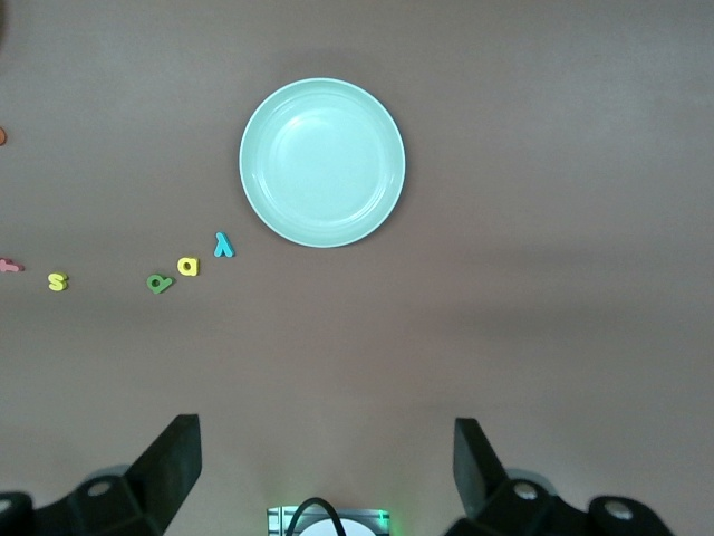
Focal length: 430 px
I'm trying to aim at the green plate at pixel column 321, row 162 — tell me the sideways and up/down shift. Give it in inches.
Left: 1.3 in, up: 5.8 in.

Camera distance of the green plate at pixel column 321, row 162 in inches?
21.0 in.

